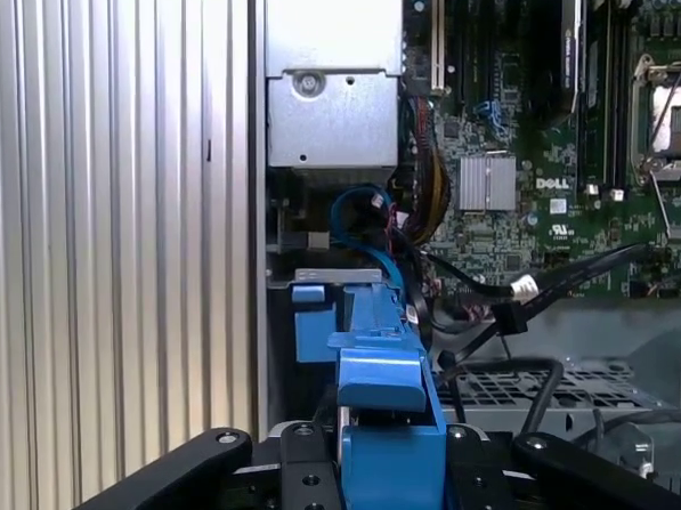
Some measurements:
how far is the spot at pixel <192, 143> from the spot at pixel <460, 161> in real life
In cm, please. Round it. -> Roughly 22 cm in a straight line.
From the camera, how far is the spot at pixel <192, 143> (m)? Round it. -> It's roughly 0.39 m from the lens.
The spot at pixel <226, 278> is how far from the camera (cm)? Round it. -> Its depth is about 39 cm.
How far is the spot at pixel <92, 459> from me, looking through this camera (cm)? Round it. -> 39 cm, roughly.
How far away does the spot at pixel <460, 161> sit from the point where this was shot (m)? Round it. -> It's about 0.36 m away.
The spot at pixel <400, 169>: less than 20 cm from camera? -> no
